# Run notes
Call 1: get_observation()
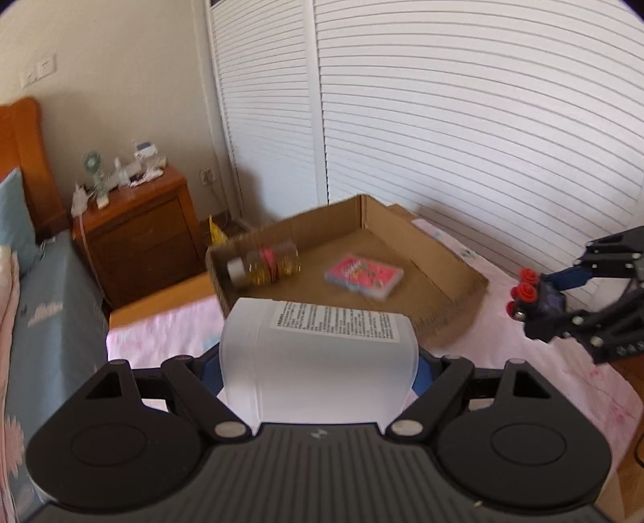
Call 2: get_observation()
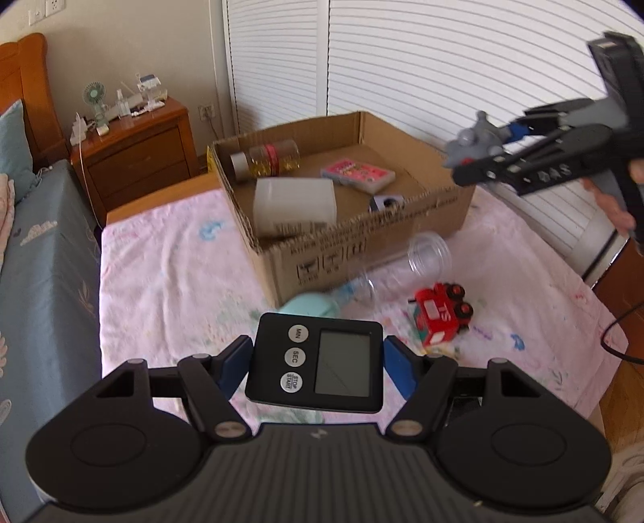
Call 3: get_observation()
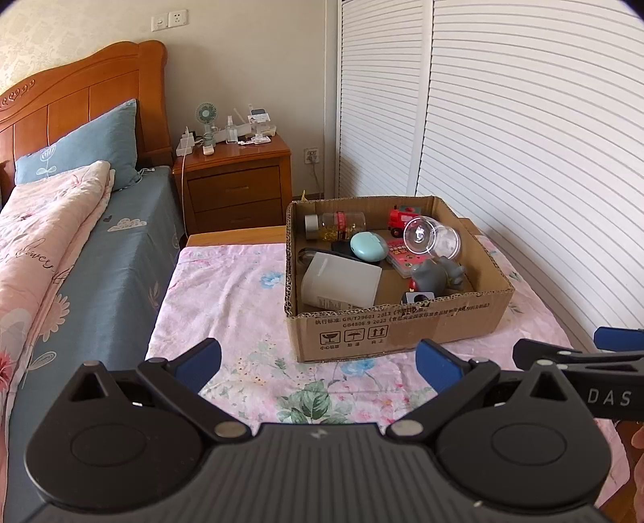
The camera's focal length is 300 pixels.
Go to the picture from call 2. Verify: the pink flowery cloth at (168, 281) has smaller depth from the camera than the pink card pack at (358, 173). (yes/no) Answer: Yes.
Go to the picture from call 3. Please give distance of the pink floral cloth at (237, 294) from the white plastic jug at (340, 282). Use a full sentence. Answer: The real-world distance between the pink floral cloth at (237, 294) and the white plastic jug at (340, 282) is approximately 15.5 centimeters.
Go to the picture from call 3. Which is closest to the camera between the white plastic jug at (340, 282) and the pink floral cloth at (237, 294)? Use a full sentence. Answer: Between the white plastic jug at (340, 282) and the pink floral cloth at (237, 294), the one closer to the camera is the white plastic jug.
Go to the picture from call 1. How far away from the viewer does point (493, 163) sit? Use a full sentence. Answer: As far as I can tell, point (493, 163) is 45.2 centimeters from the camera.
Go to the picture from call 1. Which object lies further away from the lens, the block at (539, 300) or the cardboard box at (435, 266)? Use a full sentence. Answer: Measured from the camera, the farther of the block at (539, 300) and the cardboard box at (435, 266) is the cardboard box.
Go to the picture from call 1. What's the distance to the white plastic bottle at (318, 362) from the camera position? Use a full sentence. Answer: From where the picture was taken, the white plastic bottle at (318, 362) is about 10.8 centimeters away.
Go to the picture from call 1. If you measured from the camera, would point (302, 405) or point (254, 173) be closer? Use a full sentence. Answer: Of point (302, 405) and point (254, 173), the one in front from the camera's view is point (302, 405).
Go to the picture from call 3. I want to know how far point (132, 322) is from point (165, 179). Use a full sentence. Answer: The 3D distance between point (132, 322) and point (165, 179) comes to 68.5 centimeters.
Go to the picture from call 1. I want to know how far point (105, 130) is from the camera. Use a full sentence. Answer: Point (105, 130) appears at a camera distance of 96.6 centimeters.
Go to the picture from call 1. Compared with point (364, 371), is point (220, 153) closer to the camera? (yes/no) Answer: No.
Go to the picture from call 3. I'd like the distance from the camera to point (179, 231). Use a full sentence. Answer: From where the picture was taken, point (179, 231) is about 108.2 centimeters away.
